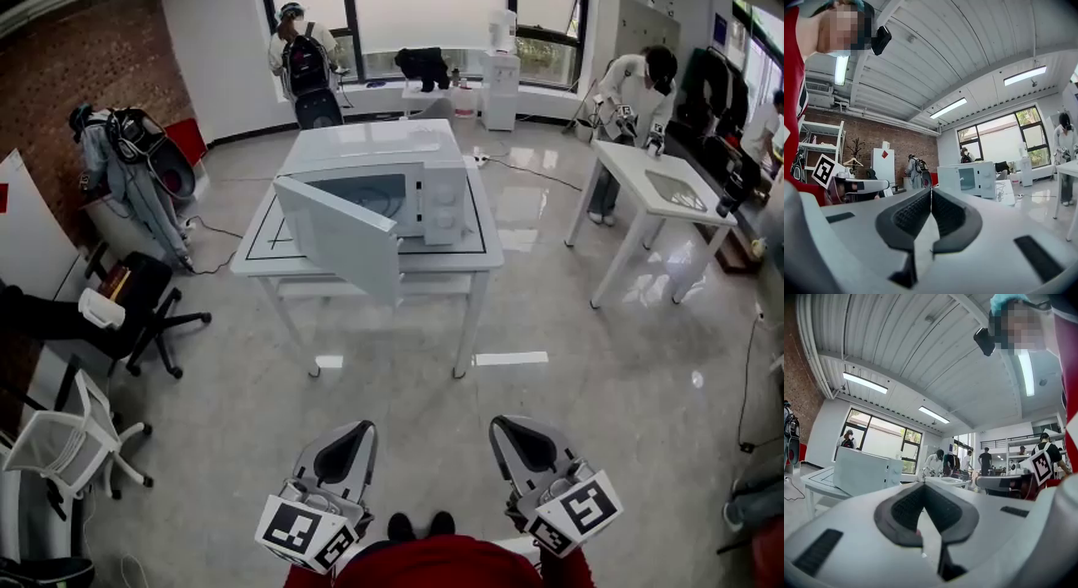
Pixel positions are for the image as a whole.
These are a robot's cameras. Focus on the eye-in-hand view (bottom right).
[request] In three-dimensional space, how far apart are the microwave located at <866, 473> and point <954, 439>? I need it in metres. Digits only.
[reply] 5.44
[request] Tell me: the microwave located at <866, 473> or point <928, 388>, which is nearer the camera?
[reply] microwave located at <866, 473>
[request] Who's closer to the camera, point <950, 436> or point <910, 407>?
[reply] point <910, 407>
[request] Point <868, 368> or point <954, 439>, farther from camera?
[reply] point <954, 439>
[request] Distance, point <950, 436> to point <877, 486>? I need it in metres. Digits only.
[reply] 4.27
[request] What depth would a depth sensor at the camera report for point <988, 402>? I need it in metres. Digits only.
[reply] 2.16
